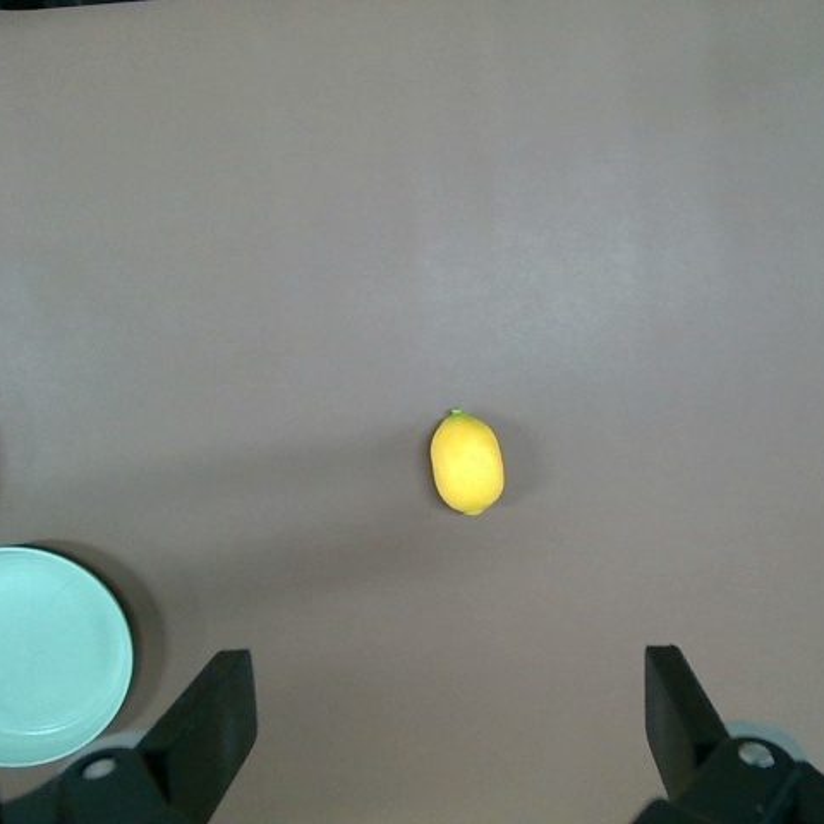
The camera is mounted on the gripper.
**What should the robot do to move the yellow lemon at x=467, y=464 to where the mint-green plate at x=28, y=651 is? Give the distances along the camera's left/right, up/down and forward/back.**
left 39.3 centimeters, down 17.0 centimeters, forward 3.9 centimeters

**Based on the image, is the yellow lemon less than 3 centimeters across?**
no

